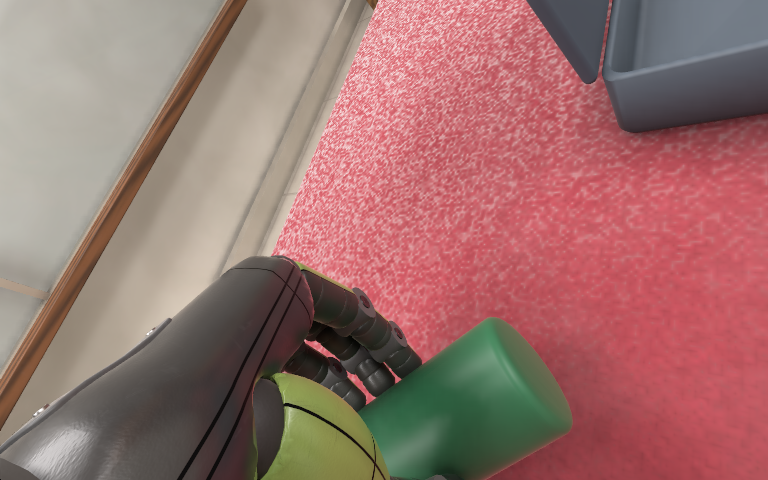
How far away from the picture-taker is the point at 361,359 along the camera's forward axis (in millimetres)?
196

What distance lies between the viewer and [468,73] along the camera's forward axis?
37.8cm

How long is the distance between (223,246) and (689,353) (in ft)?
6.32

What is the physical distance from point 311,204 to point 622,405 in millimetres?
329

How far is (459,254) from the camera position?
291mm

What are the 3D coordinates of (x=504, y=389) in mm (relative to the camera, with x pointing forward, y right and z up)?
(147, 43, -54)

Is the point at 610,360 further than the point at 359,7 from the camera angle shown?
No

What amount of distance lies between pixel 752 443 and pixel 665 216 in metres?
0.11

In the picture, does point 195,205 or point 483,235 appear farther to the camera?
point 195,205

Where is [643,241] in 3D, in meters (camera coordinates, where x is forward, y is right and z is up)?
(0.222, 0.140, -0.001)

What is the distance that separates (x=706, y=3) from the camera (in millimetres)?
258

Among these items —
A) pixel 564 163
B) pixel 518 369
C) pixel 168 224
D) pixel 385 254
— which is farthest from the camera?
pixel 168 224

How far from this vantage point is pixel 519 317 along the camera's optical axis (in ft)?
0.80

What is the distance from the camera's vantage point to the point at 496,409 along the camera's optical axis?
14.8 cm

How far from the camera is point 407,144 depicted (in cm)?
38.4

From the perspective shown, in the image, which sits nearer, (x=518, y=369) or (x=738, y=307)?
(x=518, y=369)

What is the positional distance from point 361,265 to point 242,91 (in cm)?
190.3

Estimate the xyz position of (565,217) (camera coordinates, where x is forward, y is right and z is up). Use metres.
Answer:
(0.255, 0.113, 0.014)

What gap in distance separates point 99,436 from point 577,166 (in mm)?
275

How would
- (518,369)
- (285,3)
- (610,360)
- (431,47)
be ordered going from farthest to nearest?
1. (285,3)
2. (431,47)
3. (610,360)
4. (518,369)

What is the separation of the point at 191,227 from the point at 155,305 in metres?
0.35

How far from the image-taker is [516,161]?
298 mm

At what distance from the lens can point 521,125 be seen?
0.31m
